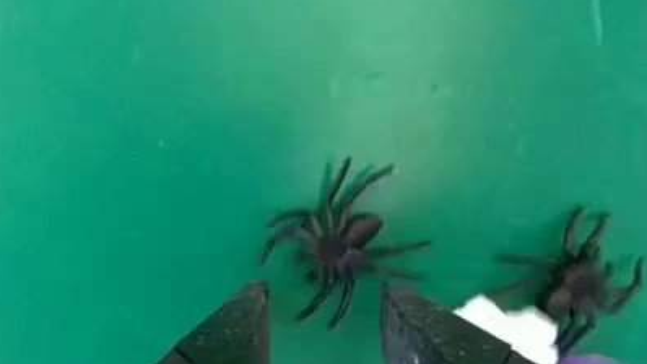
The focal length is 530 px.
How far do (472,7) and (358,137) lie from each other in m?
0.04

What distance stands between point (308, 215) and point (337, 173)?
0.01 meters

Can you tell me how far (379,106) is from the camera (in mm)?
109

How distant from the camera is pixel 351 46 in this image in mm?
107

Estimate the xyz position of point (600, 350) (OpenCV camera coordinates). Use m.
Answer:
(0.063, 0.039, 0.124)

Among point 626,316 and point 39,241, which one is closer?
point 39,241

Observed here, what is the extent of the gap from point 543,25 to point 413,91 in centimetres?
3.1

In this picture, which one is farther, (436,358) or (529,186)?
(529,186)

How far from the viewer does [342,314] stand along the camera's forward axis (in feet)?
0.36

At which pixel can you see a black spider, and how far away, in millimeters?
(335, 238), 109 millimeters

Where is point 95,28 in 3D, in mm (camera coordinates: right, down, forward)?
(-43, -29, 98)

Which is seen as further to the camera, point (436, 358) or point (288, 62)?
point (288, 62)

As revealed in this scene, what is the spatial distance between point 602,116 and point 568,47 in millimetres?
17

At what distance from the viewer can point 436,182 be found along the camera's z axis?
113mm

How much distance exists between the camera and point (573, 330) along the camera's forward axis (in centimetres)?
12.1

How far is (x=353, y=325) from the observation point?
112 millimetres

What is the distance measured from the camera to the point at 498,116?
0.376 feet

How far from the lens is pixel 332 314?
0.11 meters
